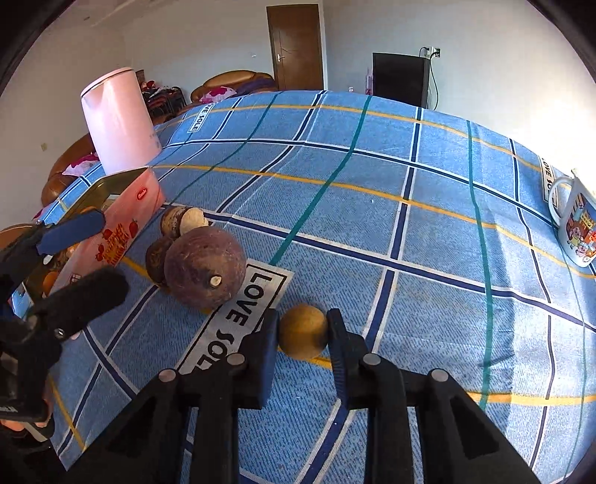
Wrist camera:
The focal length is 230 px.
Estimate how far from the lens pixel <157, 343> is. (Unit: centimetres) Use a full sentence.
Seen from the camera, pixel <157, 343> lies at a depth of 12 centimetres.
Pixel <173, 233> and pixel <418, 169>: which one is nearer to the camera? Use a full sentence.
Of pixel <173, 233> and pixel <418, 169>, the camera is closer to pixel <173, 233>.
Which is closer: pixel <251, 263>, pixel <200, 311>? Use a full sentence.
In the depth comparison of pixel <251, 263> and pixel <200, 311>, the closer one is pixel <200, 311>.
Tell me the distance from the viewpoint to pixel <348, 212>. (Unit: centimetres) Use a full sentence.
Looking through the camera, pixel <348, 212> is about 19 centimetres away.
How far does pixel <404, 254> lie from the point of view of this shot? (Unit: centimetres) Use a full sentence.
Seen from the camera, pixel <404, 254> lies at a depth of 15 centimetres.
